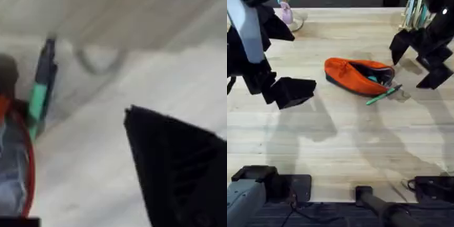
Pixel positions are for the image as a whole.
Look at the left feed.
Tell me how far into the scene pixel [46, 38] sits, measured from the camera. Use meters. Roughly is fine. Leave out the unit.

0.26

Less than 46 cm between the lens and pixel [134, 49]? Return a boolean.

True

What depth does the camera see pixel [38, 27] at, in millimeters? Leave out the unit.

251

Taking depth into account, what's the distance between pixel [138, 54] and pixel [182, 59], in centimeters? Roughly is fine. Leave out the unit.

3

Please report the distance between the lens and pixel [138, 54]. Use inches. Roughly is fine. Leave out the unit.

11

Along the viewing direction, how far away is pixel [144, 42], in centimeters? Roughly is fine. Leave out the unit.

27

